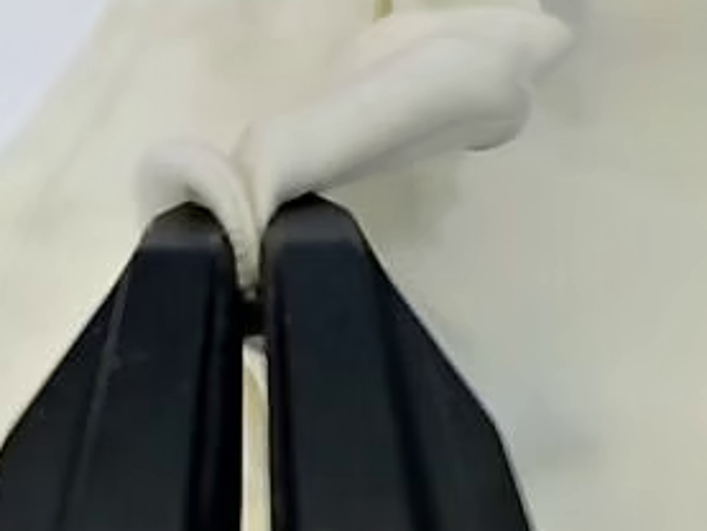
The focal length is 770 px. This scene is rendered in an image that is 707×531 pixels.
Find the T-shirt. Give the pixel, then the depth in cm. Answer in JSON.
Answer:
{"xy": [391, 100], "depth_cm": 9.9}

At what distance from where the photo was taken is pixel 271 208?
0.088 m

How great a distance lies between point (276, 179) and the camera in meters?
0.090

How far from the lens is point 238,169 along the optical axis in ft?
0.297

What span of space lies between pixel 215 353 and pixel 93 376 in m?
0.010

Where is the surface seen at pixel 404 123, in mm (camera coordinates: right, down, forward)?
(7, -19, 100)

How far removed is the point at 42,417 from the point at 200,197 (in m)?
0.033

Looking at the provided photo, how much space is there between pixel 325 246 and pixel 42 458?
31 mm

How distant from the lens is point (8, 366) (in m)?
0.196

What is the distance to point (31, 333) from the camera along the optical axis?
0.202 meters

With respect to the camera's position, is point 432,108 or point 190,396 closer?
point 190,396

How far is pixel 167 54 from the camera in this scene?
0.252 m

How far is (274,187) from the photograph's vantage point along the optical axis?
9.0cm

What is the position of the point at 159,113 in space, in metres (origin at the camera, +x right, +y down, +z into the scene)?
(-0.062, -0.048, 0.239)

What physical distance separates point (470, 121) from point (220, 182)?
40mm

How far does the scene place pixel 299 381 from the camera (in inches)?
2.52
